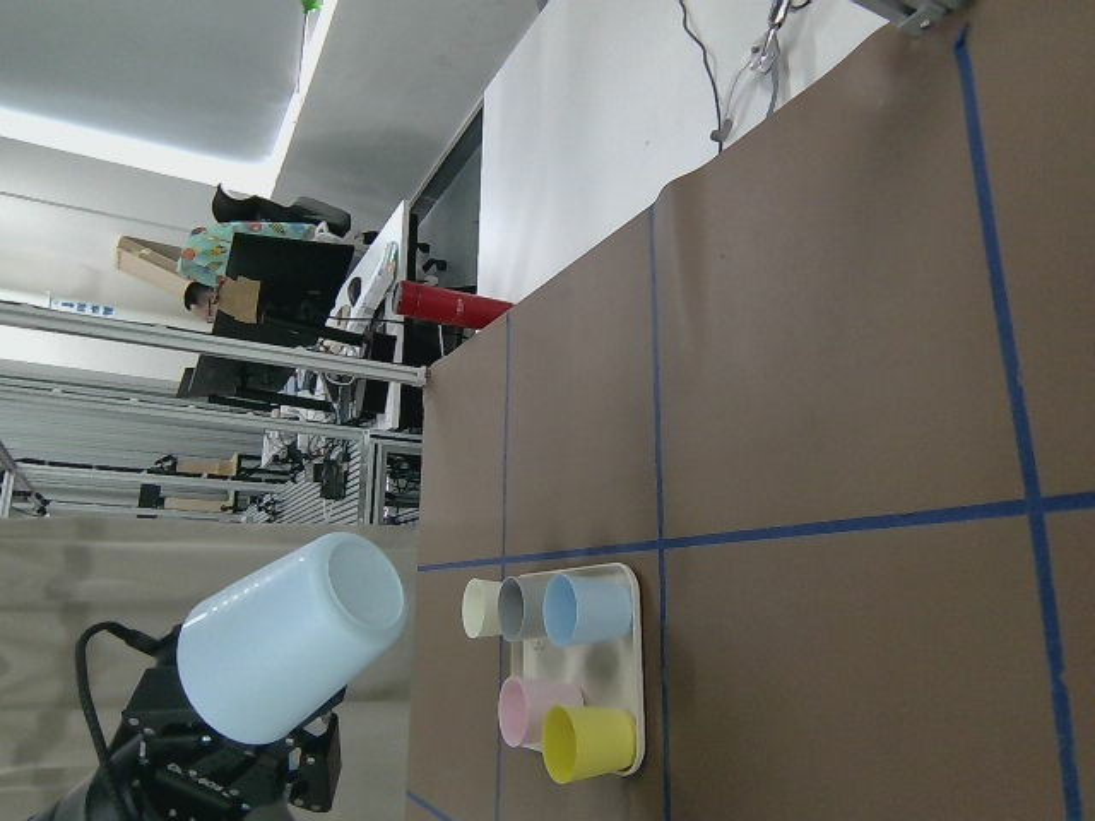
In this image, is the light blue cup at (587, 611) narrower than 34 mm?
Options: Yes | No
No
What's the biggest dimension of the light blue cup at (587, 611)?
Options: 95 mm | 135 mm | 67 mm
95 mm
